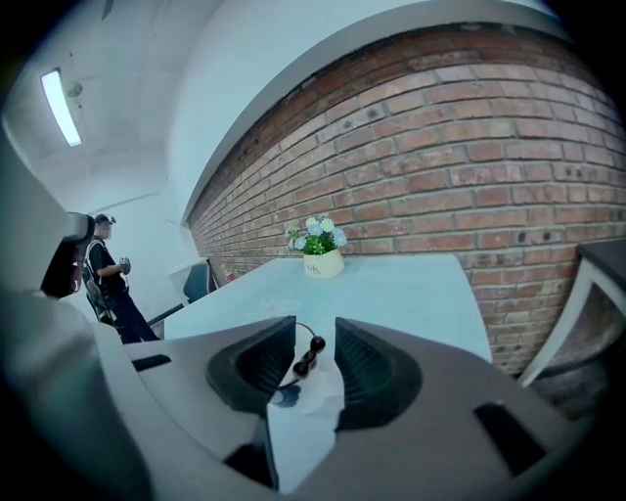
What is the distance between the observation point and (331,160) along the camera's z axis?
17.99 inches

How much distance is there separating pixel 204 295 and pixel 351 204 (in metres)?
1.05

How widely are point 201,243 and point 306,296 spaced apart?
7.382 feet

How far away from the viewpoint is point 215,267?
1779 mm

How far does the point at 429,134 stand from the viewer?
0.27 meters

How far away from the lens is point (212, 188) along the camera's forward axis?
1.07 m

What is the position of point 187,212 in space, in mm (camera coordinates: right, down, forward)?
(-1711, -478, 1614)

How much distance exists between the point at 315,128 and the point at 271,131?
24.2 centimetres

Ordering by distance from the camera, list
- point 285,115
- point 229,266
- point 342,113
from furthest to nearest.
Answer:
point 229,266
point 285,115
point 342,113

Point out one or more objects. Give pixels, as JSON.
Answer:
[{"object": "person", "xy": [109, 274]}]

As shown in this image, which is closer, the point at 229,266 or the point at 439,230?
the point at 439,230

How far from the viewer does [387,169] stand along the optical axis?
1.212 feet

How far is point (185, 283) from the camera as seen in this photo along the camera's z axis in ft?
3.26

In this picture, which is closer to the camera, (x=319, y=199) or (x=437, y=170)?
(x=437, y=170)

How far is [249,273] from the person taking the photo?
2.206 feet

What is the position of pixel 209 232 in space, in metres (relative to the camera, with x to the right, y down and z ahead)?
(-1.164, -0.175, 1.454)

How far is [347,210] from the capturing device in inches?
19.18

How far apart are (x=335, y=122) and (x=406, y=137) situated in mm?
232
